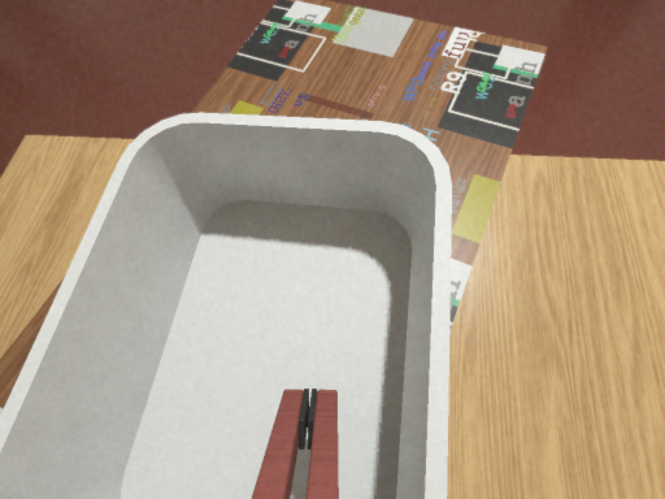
- Euclidean point 608,121–the bin at pixel 244,315: 133.7 centimetres
- excess range of point 74,83 relative to the bin at pixel 244,315: 113.1 centimetres
- point 608,121 depth estimate: 104.1 centimetres
- 3D dist point 91,435 to point 629,320: 30.6 centimetres
- Euclidean distance point 263,11 to point 501,215: 161.5 centimetres
